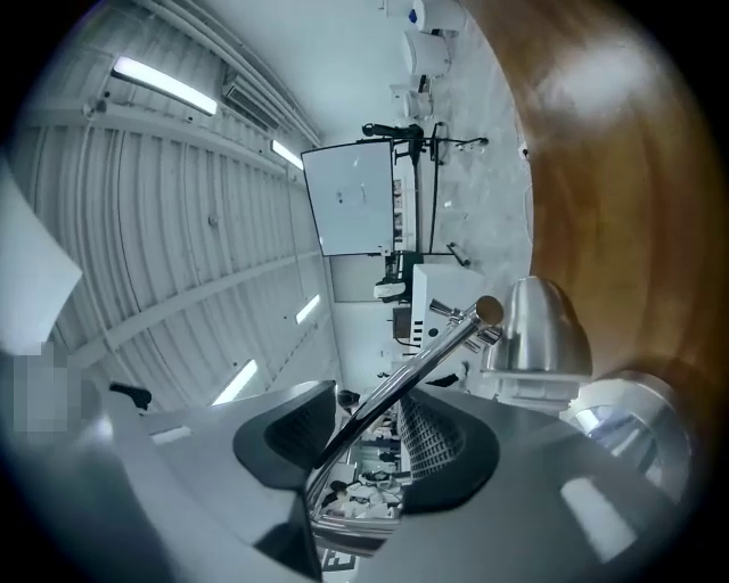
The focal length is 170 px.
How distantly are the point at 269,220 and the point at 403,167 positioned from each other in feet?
9.883

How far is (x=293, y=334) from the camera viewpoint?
321.6 cm

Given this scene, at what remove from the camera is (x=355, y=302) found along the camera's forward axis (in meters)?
4.466

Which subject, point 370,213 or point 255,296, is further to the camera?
point 255,296

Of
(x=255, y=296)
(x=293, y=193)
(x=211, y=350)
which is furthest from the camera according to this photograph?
(x=293, y=193)

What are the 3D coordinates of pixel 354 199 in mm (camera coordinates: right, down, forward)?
(-107, -933, 1560)

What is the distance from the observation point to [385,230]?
67.46 inches

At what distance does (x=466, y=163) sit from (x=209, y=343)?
329.0 cm

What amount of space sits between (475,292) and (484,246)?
1.356ft

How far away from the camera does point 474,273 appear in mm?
1425

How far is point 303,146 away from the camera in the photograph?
288.9cm

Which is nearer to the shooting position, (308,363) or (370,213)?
(370,213)

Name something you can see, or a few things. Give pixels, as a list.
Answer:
- thin chrome rod [399,387]

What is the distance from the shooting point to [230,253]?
1.761 metres

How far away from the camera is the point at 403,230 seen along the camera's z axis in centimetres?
389.4

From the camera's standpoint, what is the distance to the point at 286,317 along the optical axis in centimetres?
300.5

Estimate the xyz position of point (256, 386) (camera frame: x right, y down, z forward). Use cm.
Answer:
(-158.2, 133.5, 208.7)

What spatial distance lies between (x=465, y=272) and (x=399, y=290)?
1520mm
